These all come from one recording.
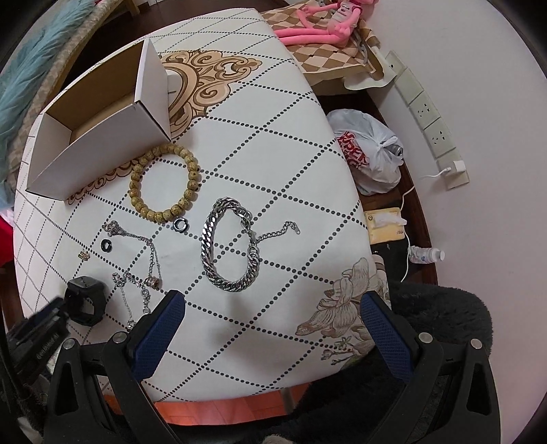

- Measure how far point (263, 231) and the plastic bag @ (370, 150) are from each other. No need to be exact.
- Approx. 441 mm.
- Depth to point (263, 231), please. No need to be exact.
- Approx. 175 mm.
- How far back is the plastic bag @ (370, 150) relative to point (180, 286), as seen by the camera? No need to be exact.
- Approx. 298 mm.
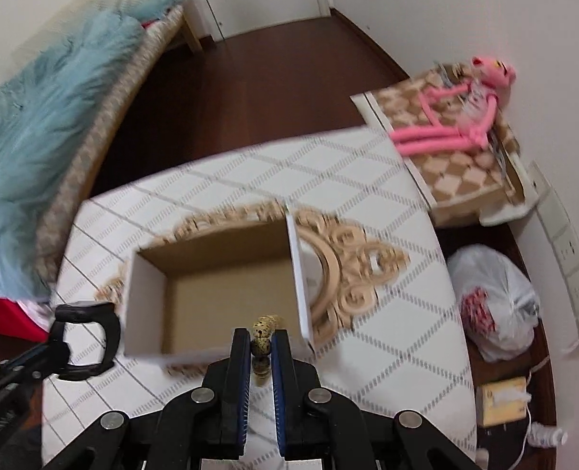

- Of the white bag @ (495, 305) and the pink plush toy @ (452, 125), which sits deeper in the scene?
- The pink plush toy.
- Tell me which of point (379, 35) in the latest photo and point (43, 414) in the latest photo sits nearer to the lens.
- Point (43, 414) in the latest photo.
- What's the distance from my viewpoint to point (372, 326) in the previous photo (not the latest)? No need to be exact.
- Approx. 92 mm.
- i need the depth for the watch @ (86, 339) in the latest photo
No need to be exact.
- Approx. 323 mm.
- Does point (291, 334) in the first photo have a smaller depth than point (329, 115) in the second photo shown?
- Yep.
